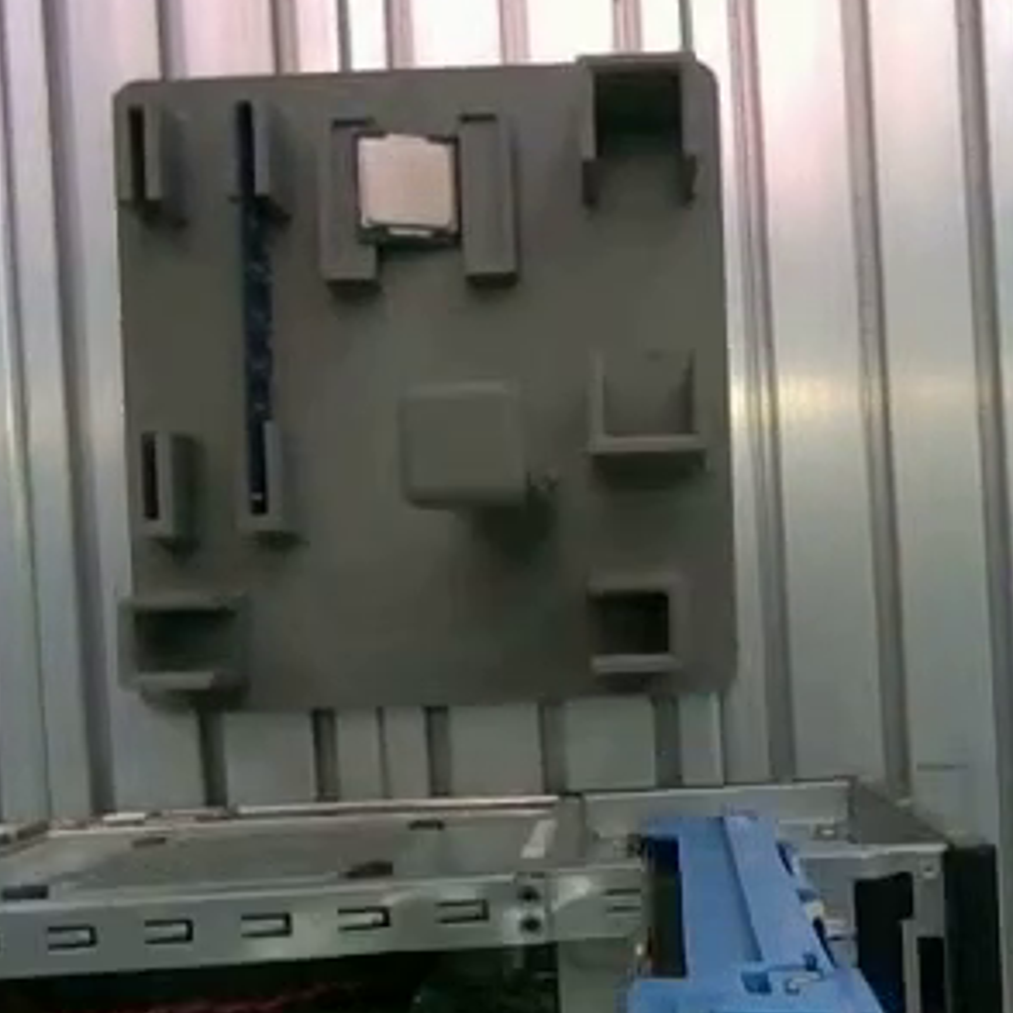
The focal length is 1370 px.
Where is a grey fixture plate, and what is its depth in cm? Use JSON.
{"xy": [428, 453], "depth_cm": 33.0}
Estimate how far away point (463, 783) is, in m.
0.480
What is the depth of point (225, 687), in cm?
47.0
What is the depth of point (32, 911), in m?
0.304
